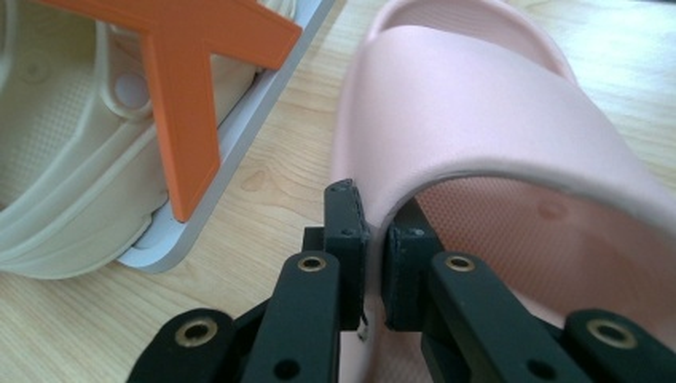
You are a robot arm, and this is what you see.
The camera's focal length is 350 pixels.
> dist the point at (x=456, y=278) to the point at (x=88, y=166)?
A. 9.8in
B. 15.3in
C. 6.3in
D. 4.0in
C. 6.3in
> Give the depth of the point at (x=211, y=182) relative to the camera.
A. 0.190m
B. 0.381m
A. 0.190m
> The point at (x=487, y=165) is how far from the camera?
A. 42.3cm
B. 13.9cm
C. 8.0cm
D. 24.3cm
C. 8.0cm
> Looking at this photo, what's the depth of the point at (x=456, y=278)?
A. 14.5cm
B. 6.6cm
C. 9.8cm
B. 6.6cm
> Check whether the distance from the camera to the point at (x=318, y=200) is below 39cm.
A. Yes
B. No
A. Yes
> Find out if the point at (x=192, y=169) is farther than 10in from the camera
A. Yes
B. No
B. No
